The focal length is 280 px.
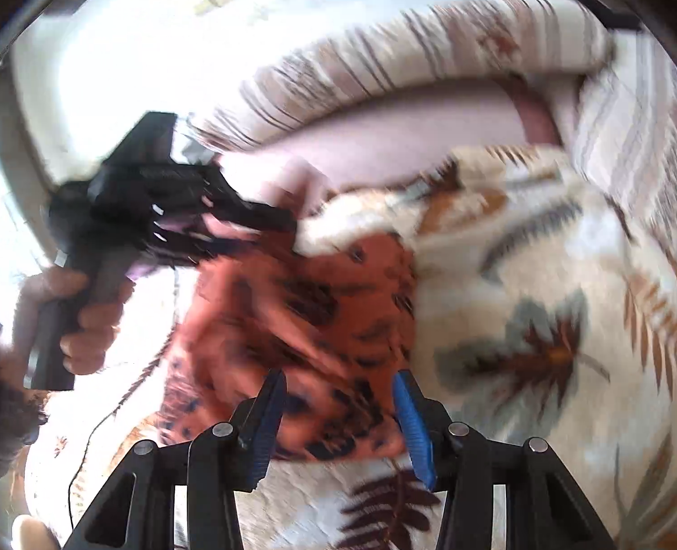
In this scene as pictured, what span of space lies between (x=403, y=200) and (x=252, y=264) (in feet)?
0.971

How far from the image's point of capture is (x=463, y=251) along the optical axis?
0.305m

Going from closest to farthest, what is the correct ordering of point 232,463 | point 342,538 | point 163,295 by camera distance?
point 232,463 < point 342,538 < point 163,295

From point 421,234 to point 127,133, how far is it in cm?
35.4

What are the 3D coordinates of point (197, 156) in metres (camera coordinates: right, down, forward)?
(-0.369, -0.325, 0.620)

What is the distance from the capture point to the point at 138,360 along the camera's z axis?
1.241 ft

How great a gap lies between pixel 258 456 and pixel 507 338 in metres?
0.211

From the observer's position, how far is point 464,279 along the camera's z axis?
268mm

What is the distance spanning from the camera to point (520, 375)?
0.168 meters

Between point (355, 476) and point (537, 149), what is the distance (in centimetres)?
55.5

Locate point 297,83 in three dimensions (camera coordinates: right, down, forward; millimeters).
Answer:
(-61, -300, 352)

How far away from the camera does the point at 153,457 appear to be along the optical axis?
0.172ft

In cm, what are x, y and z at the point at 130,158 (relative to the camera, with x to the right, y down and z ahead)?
(-14.1, -8.6, 13.9)

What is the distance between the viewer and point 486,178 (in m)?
0.385

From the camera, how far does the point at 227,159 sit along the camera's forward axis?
565mm

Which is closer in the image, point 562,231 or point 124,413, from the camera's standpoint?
point 562,231

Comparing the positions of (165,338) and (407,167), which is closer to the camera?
(165,338)

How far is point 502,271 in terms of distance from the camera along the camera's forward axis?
25.3 centimetres

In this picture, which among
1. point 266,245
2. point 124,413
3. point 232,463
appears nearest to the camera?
point 232,463

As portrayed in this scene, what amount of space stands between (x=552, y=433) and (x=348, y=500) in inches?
5.94

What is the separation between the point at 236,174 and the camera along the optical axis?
55.7cm

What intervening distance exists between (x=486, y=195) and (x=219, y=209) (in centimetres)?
38.8

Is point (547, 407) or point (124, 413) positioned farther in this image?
point (124, 413)
